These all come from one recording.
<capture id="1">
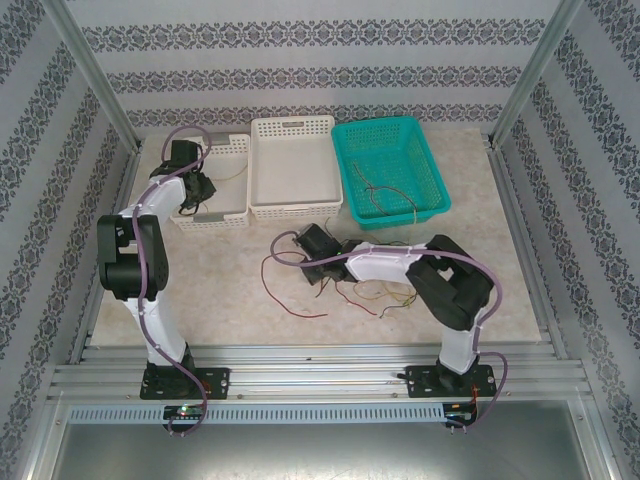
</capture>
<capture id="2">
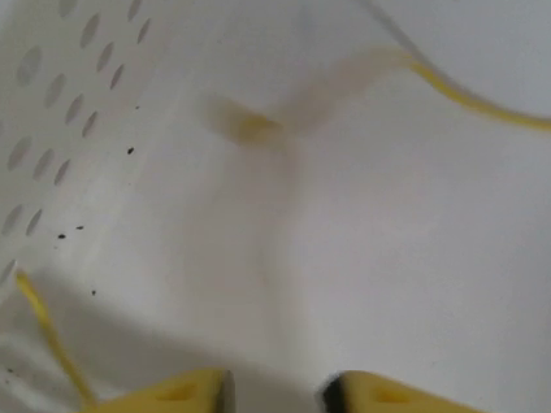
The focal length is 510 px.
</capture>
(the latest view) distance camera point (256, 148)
approx. 16.7 centimetres
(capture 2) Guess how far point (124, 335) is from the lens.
approx. 15.8 centimetres
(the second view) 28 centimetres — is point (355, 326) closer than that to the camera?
yes
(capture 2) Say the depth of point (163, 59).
approx. 16.2 centimetres
